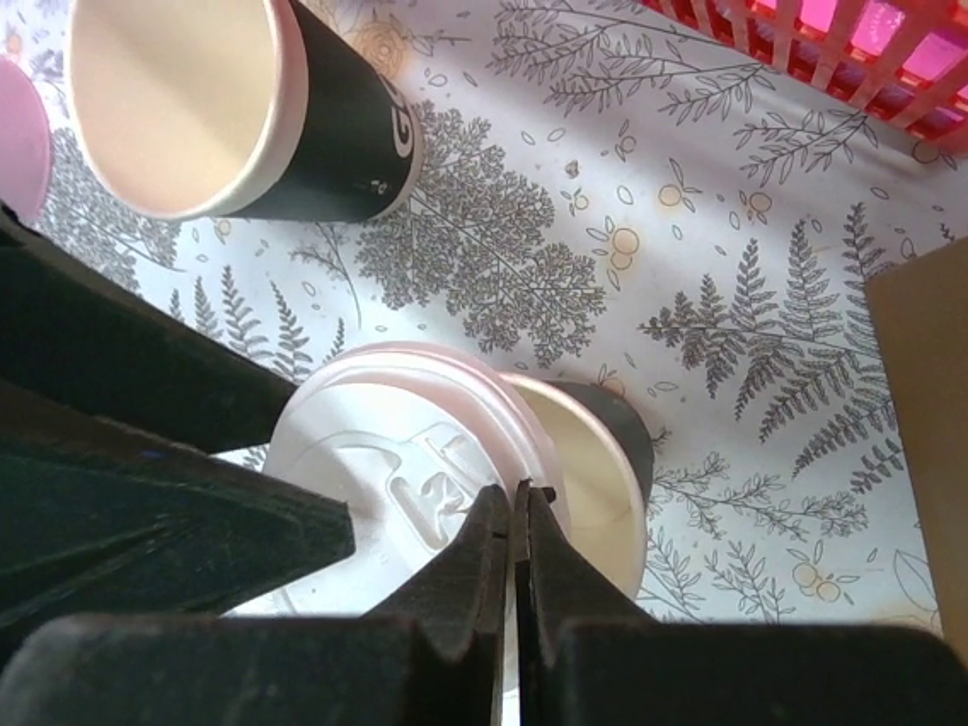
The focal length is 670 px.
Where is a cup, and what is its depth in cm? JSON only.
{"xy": [215, 106], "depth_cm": 25.2}
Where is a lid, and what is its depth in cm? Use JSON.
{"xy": [11, 118], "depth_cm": 35.9}
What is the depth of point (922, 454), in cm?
22.2
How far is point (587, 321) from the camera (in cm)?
27.8
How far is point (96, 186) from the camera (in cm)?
35.9
